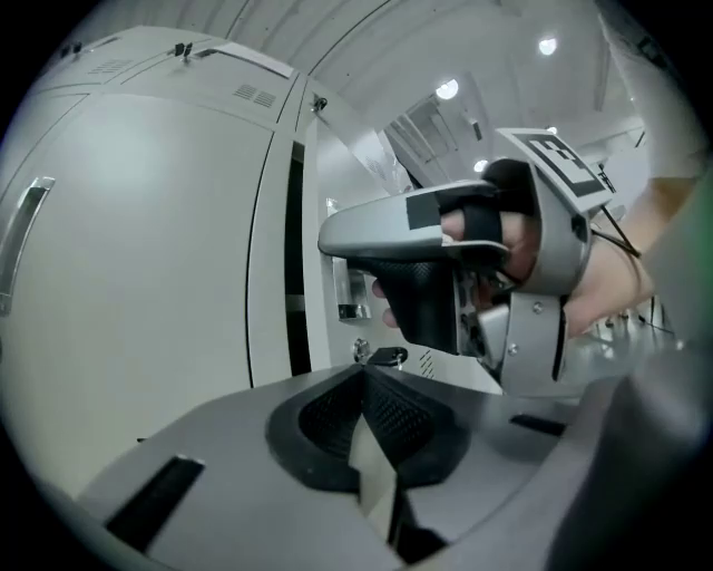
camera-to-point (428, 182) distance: 423.5 centimeters
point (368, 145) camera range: 37.7 centimeters
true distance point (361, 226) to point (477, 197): 7.6 centimeters
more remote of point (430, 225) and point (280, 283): Point (280, 283)
